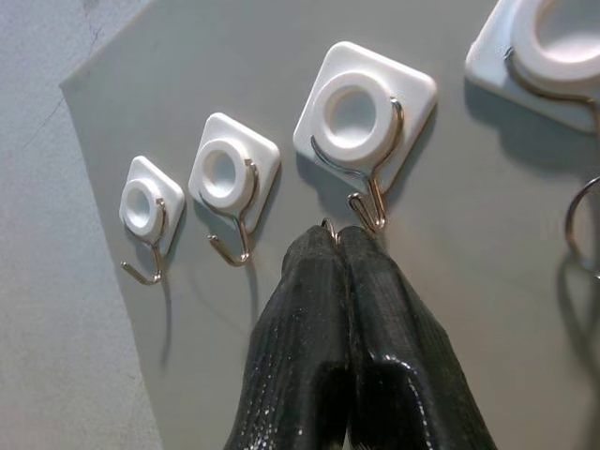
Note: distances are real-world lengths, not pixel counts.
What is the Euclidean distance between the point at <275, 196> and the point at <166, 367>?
roughly 12.0cm
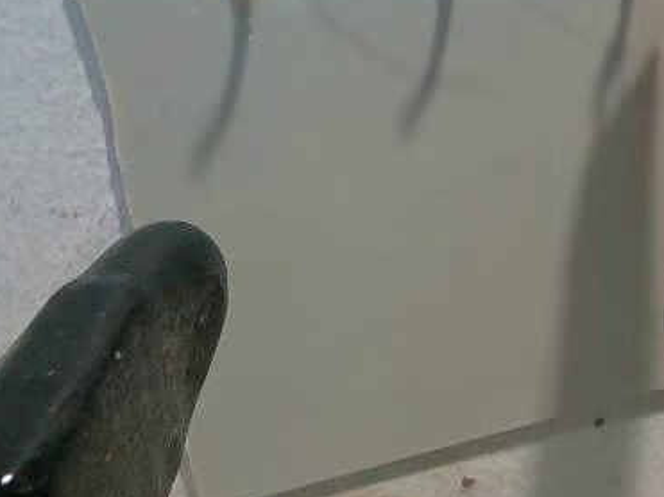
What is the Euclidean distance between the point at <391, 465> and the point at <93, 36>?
roughly 16.7cm
